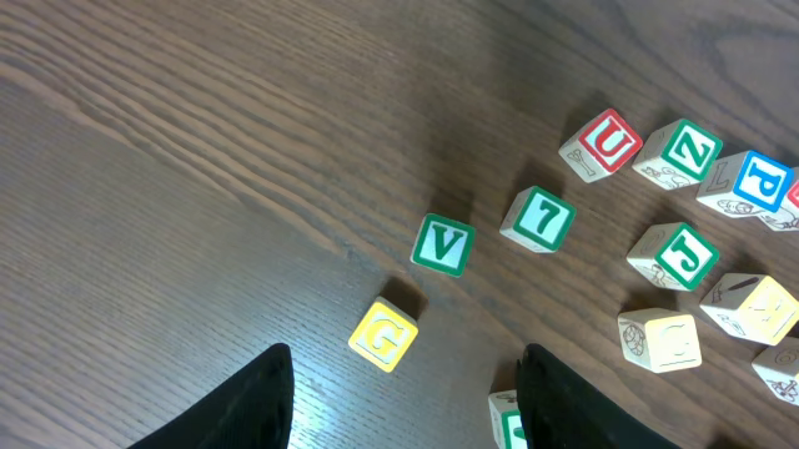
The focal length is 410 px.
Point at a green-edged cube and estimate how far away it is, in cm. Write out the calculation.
Location: (445, 237)
Endpoints: (417, 236), (469, 253)
Apparent size = sqrt((469 - 417)^2 + (253 - 236)^2) = 55 px
True size ≈ 3.1 cm
Depth = focal length * true size / apparent size = 410 * 3.1 / 55 = 23.1 cm
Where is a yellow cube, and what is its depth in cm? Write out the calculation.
Location: (387, 331)
Endpoints: (368, 358), (400, 311)
Apparent size = sqrt((400 - 368)^2 + (358 - 311)^2) = 57 px
True size ≈ 3.2 cm
Depth = focal length * true size / apparent size = 410 * 3.2 / 57 = 23.0 cm
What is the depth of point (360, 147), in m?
0.267
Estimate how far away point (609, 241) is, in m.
0.265
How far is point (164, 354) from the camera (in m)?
0.254
